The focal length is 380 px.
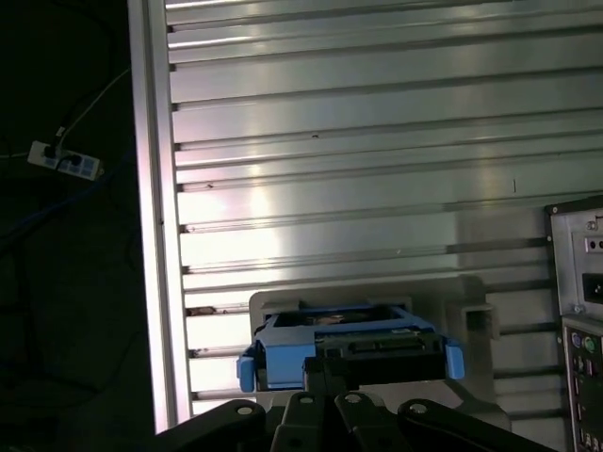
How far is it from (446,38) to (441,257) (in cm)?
21.1

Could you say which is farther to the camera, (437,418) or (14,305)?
(14,305)

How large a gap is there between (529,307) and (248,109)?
32.6 cm

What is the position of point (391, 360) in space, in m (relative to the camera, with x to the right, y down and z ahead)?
(0.048, 0.068, 0.197)

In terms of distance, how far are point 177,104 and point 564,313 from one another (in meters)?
0.41

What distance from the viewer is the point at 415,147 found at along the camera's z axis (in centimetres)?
35.5

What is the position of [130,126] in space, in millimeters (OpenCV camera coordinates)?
(-555, -344, 1217)

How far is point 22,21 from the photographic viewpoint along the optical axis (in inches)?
49.14

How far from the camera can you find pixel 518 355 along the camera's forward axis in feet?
1.12

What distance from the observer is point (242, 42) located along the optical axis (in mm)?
365

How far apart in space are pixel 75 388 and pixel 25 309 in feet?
0.99

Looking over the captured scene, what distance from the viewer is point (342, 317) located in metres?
0.29

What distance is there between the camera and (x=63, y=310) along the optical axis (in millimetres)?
1191

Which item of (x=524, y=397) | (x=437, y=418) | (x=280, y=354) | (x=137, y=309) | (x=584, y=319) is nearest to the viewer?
(x=437, y=418)

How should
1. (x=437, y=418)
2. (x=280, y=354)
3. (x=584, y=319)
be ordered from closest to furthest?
(x=437, y=418) → (x=280, y=354) → (x=584, y=319)

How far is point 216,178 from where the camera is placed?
36.1cm

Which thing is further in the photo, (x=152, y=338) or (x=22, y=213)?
(x=22, y=213)

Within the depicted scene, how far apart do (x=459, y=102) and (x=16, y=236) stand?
4.463 feet

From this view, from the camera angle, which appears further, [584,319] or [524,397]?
[524,397]

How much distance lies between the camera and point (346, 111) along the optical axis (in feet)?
1.18

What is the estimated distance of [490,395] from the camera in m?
0.34

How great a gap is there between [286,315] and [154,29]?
0.31 m

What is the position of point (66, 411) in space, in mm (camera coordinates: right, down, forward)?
(-750, 577, 1186)
